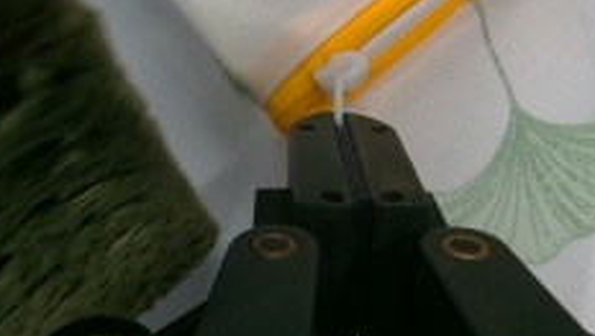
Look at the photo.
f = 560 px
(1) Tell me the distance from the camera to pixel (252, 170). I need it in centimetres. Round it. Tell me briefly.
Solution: Depth: 13 cm.
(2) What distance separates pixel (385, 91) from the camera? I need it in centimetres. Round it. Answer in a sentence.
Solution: I'd say 14 cm.
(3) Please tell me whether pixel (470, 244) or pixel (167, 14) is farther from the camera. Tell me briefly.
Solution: Looks like pixel (167, 14).
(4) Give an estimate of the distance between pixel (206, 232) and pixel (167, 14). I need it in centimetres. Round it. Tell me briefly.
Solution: Roughly 6 cm in a straight line.
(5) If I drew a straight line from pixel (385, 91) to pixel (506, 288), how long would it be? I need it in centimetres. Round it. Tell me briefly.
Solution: Best guess: 8 cm.
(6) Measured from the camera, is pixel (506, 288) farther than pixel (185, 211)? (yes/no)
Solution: no
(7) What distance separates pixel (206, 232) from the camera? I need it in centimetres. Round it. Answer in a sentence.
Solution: It's 12 cm away.
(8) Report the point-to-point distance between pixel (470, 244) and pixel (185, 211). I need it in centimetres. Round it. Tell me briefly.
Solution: roughly 5 cm
